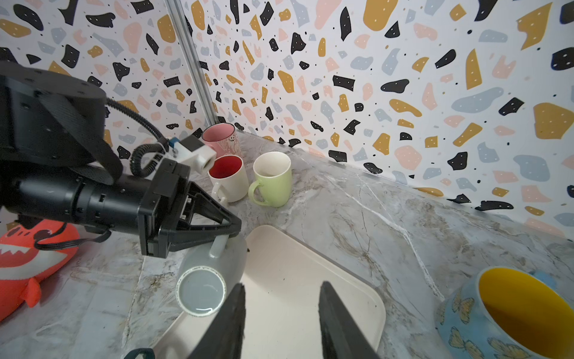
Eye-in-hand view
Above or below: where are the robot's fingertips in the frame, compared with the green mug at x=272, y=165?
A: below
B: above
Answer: A
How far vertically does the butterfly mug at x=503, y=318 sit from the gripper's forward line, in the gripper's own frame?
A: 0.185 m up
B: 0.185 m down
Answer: B
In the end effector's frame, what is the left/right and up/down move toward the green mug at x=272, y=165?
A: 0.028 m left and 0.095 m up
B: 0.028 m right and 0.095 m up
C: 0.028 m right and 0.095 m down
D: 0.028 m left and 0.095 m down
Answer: D
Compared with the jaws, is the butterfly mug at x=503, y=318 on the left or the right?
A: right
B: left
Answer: A
